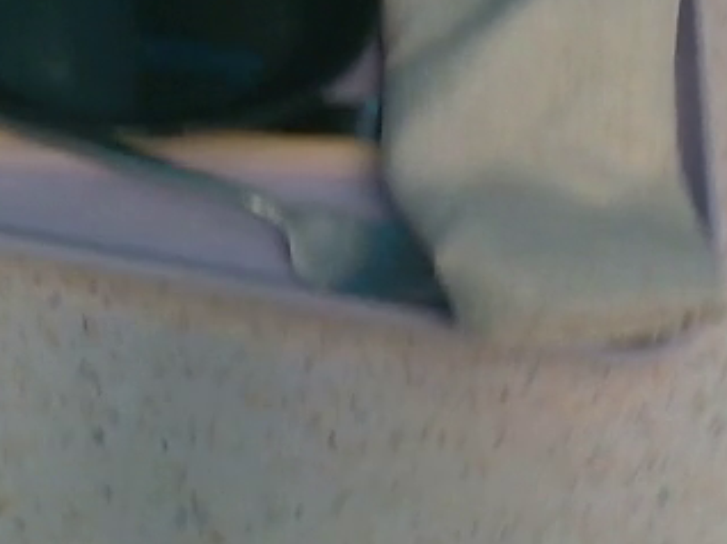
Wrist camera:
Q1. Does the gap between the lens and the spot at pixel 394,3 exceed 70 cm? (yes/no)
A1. No

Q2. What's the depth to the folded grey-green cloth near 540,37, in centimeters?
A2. 26.4 cm

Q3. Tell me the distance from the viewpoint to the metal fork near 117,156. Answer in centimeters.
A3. 26.0 cm

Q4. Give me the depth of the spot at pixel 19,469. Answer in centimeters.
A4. 22.3 cm

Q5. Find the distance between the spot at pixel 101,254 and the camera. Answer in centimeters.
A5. 24.9 cm

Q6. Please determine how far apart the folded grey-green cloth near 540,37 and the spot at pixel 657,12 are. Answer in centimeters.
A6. 3.6 cm

